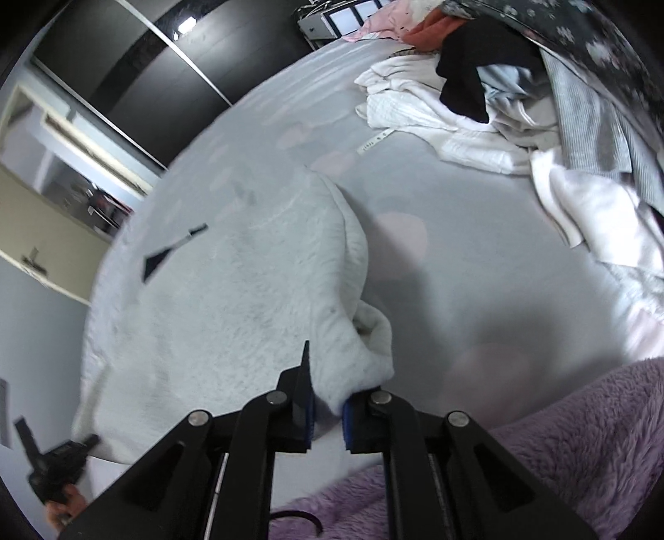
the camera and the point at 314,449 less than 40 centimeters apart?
Yes.

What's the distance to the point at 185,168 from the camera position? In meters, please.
0.662

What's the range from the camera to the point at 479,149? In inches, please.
7.7

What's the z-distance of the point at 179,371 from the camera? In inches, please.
10.6

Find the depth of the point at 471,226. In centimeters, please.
19.5

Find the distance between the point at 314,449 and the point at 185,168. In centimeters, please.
82.0

